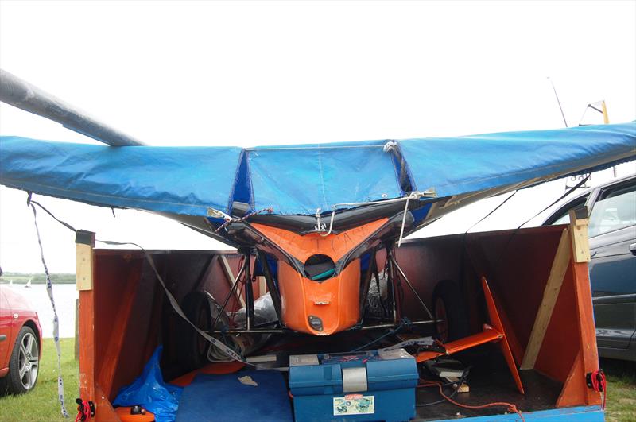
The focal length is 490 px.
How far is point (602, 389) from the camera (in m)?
2.904
